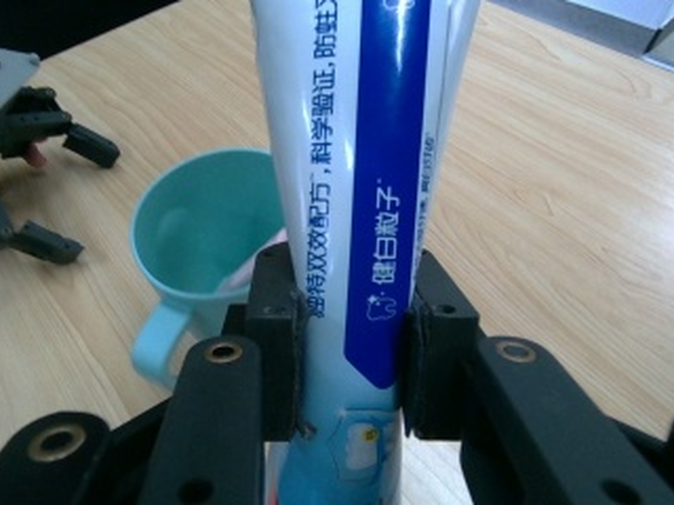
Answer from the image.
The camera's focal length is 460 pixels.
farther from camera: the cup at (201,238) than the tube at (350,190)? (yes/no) yes
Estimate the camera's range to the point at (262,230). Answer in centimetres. ~26.0 centimetres
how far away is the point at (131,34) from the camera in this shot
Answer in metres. ~0.487 metres
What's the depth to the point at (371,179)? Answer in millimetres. ~70 millimetres
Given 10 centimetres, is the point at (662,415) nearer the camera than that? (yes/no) no
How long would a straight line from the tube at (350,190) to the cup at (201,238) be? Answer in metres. ~0.196 metres
